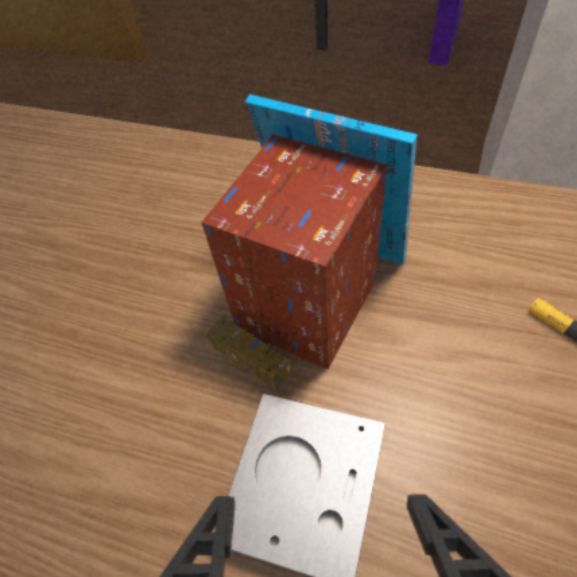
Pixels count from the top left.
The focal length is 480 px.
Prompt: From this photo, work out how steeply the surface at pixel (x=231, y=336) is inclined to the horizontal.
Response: 0°

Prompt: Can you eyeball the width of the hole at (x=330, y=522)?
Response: 1.7 centimeters

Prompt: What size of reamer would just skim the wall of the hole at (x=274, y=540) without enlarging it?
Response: 0.7 centimeters

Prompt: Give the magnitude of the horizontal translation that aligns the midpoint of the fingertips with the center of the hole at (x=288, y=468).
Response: 7.2 centimeters

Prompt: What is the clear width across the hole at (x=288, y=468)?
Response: 5.0 centimeters

